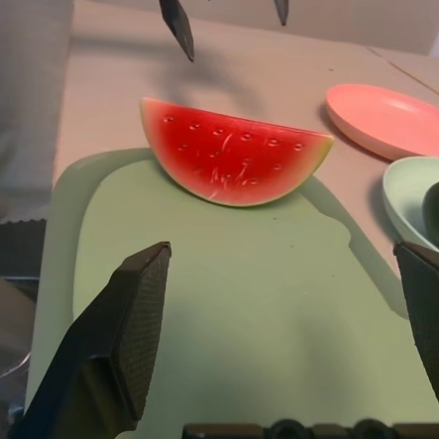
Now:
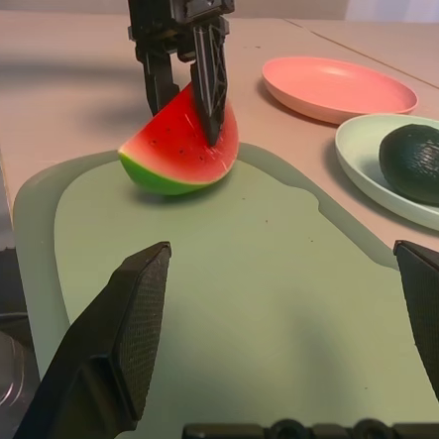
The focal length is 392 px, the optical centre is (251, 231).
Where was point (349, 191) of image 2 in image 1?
[386, 233]
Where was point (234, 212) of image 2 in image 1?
[261, 231]
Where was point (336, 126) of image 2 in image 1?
[389, 162]
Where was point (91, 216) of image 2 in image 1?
[123, 208]
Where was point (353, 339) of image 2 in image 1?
[349, 390]
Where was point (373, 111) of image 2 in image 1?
[433, 154]
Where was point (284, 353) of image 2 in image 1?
[274, 387]
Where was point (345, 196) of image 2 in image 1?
[381, 237]
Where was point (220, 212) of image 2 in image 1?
[248, 228]
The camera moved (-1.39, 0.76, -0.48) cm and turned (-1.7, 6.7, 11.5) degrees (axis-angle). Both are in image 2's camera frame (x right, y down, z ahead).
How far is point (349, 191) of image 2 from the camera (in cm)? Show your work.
Match in image 1: (386, 233)
Lens distortion: small
Without the rotation = (386, 233) rotated by (1.7, -6.7, -11.5) degrees = (334, 200)
Parallax in x = 334 - 349 = -15 px
Pixels from centre = 334 - 251 = 83 px
Depth = (focal length * move right - pixels from centre * move ahead) / parallax = (392 * (-1.39) - 83 * (-0.48)) / (-15) = (-544.88 - (-39.84)) / (-15) = -505.04 / (-15) = 33.7 cm
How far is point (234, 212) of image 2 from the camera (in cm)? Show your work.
Match in image 1: (261, 231)
Lens distortion: small
Without the rotation = (261, 231) rotated by (1.7, -6.7, -11.5) degrees = (214, 222)
Parallax in x = 214 - 234 = -20 px
Pixels from centre = 214 - 251 = -37 px
Depth = (focal length * move right - pixels from centre * move ahead) / parallax = (392 * (-1.39) - (-37) * (-0.48)) / (-20) = (-544.88 - 17.76) / (-20) = -562.64 / (-20) = 28.1 cm
